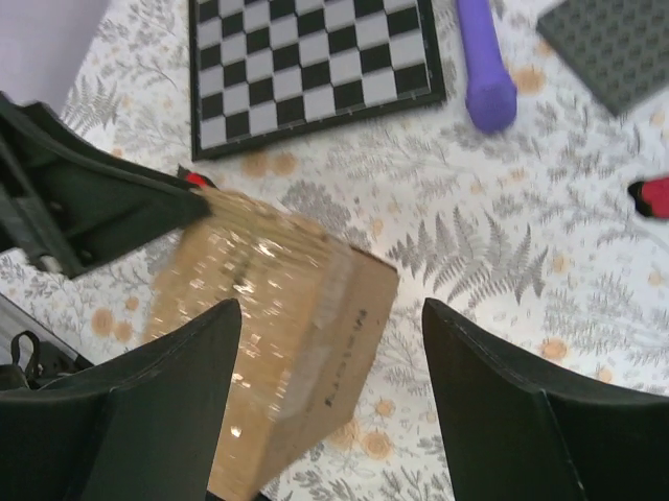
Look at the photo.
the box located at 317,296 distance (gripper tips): 0.08 metres
